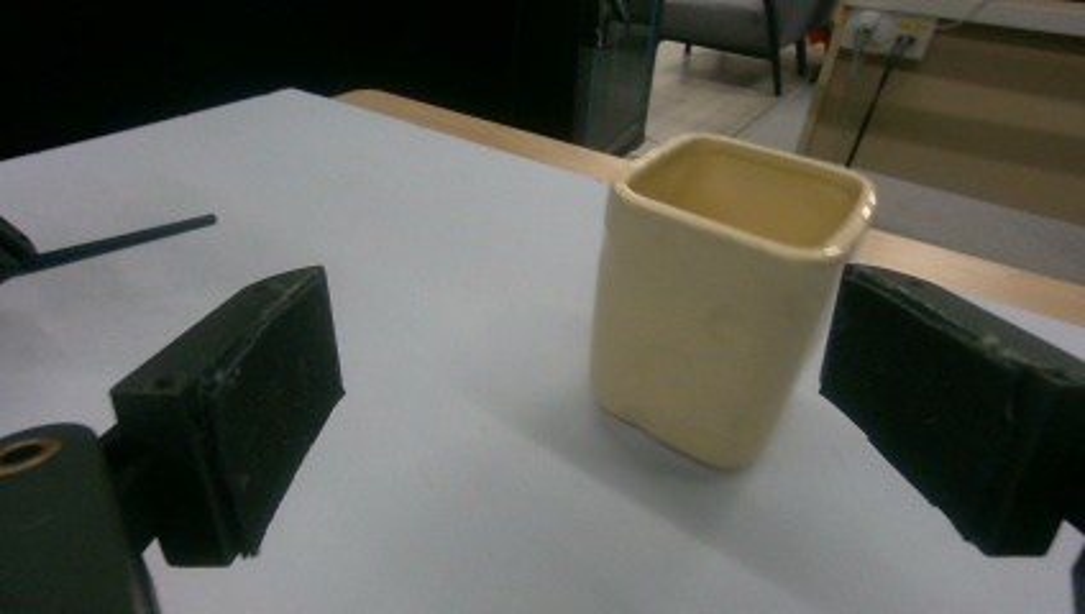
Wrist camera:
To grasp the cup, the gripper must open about 8 cm.
